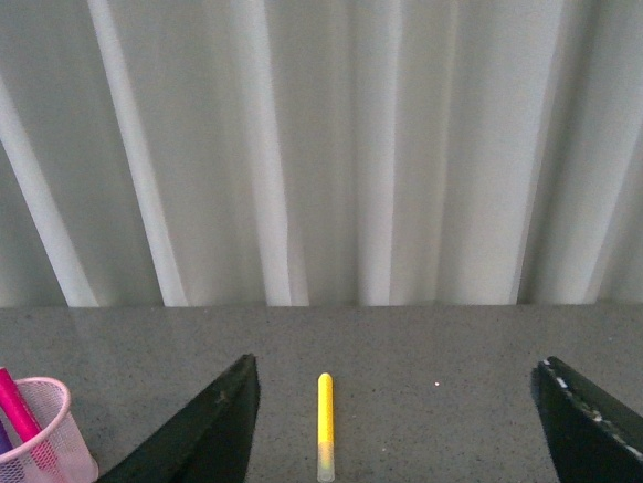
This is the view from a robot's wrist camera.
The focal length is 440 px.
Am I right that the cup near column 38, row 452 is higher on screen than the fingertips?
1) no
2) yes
1

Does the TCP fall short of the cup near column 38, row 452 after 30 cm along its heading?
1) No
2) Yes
1

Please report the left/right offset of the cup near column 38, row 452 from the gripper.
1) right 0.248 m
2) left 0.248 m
2

